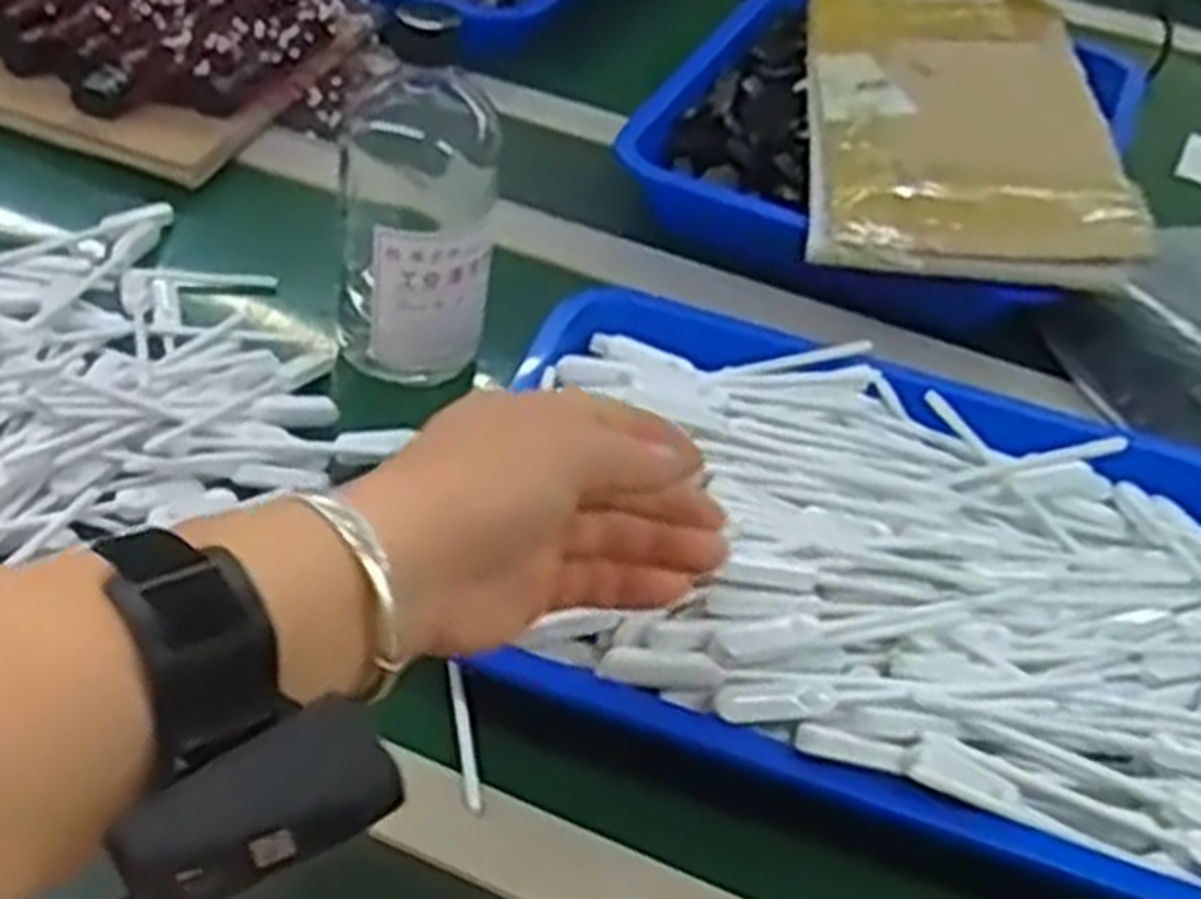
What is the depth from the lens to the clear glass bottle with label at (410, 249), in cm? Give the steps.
Opposite edges: (426, 68), (402, 387)
Real size across the line of sight ≈ 15.4 cm
Size in the image = sqrt((426 - 402)^2 + (387 - 68)^2) = 320 px
Focal length ≈ 1250 px
Distance from the camera = focal length * real size / size in the image = 1250 * 15.4 / 320 = 60.2 cm
